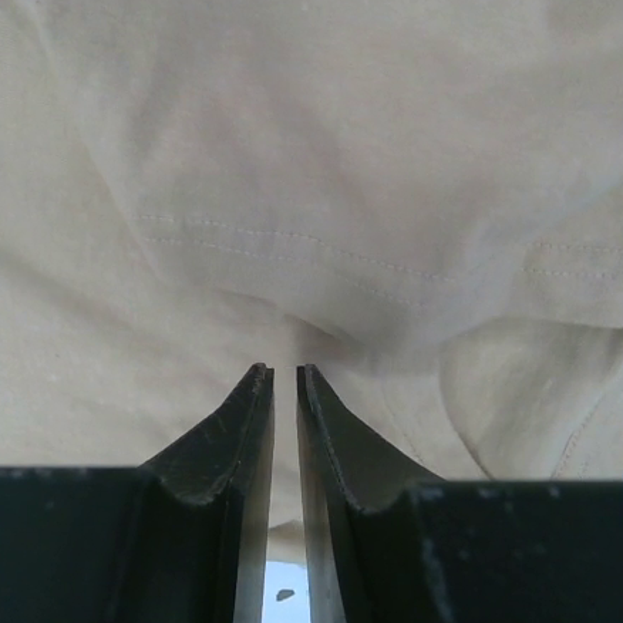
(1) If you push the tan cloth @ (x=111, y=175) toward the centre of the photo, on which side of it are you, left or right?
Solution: left
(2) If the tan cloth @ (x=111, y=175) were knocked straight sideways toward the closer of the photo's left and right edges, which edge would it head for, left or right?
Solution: left
